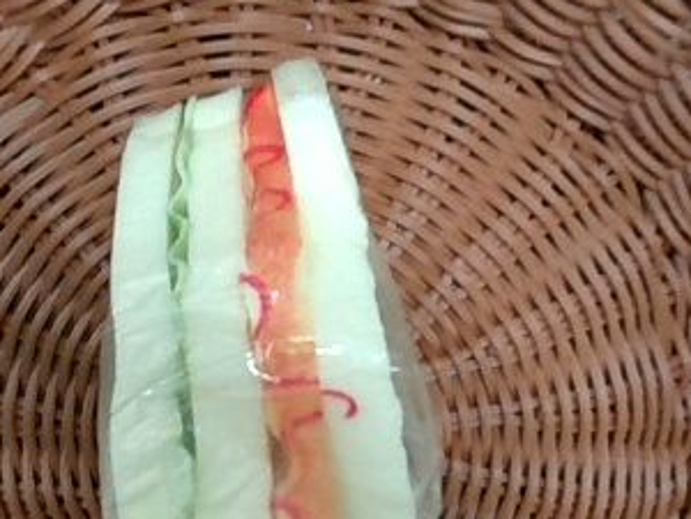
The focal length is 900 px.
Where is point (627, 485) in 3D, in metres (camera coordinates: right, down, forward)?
(0.074, 0.059, 0.233)

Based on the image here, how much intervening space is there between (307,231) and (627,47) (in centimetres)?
9.0

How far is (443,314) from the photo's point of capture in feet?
0.738

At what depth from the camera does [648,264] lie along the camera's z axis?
8.94 inches

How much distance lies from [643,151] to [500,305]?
5.0cm

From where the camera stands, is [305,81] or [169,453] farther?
[305,81]

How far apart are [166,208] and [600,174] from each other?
11.3cm

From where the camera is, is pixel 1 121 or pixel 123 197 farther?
pixel 1 121

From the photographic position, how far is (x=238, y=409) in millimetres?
140

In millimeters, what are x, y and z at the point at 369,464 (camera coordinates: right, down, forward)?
(4, 32, 136)

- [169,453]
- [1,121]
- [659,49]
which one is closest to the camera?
[169,453]

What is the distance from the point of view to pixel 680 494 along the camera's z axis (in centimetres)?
23.3

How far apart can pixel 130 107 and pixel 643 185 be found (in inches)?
5.07

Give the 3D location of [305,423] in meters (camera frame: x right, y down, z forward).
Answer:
(-0.006, 0.026, 0.138)

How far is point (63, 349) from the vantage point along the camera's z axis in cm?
22.4

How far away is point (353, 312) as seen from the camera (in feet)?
0.492

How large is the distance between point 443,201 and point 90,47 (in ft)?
0.306

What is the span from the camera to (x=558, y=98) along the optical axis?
22.4cm

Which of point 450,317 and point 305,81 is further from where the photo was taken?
point 450,317

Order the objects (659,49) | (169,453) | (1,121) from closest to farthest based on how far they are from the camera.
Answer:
(169,453)
(659,49)
(1,121)

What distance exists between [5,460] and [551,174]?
15.6cm

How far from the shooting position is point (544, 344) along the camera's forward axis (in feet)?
0.741

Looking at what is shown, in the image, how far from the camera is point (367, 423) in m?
0.139
